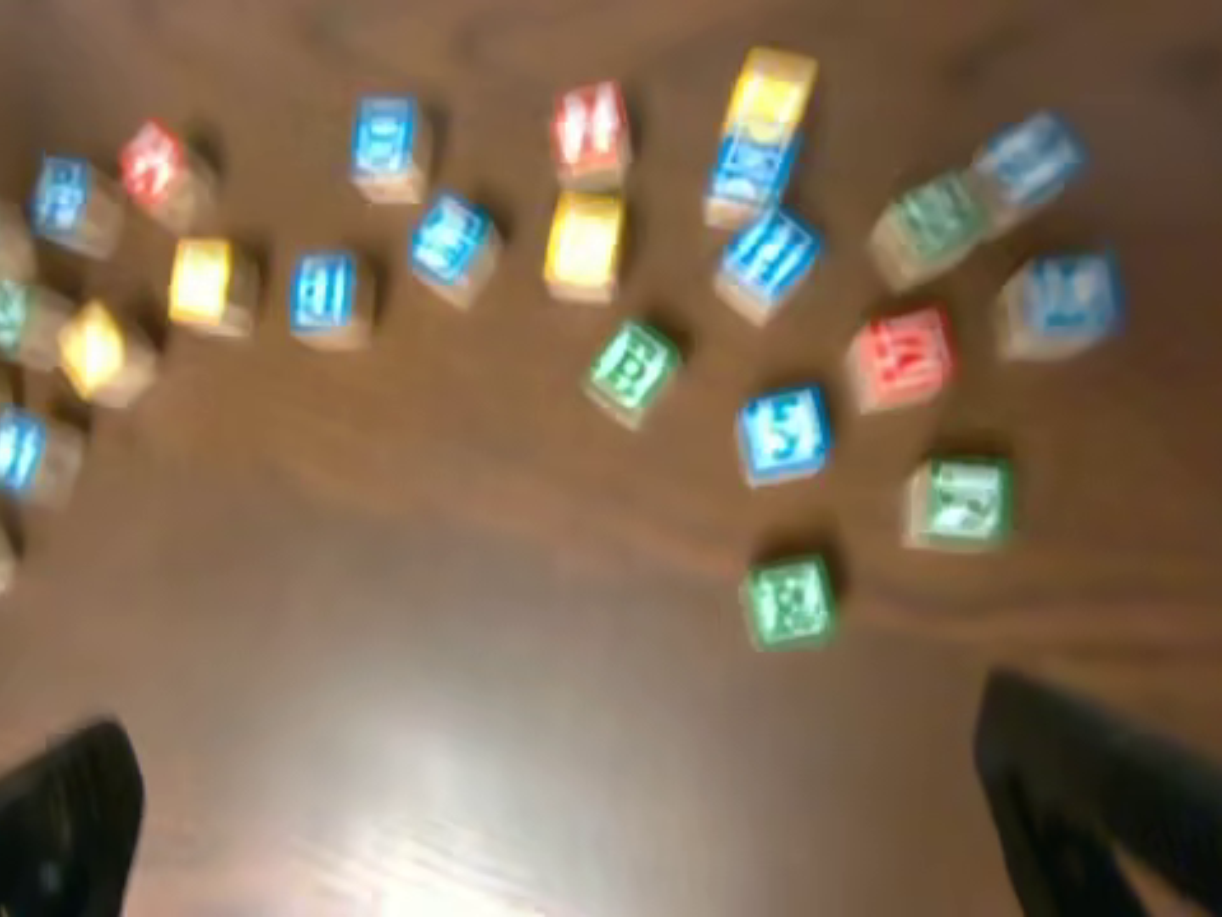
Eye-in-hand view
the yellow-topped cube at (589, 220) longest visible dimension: 4.6cm
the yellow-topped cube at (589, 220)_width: 3.0cm
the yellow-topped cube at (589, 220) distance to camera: 36.7cm
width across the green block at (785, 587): 3.5cm
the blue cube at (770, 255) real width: 4.7cm
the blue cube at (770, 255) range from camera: 35.0cm
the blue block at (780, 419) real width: 3.5cm
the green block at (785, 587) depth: 33.5cm
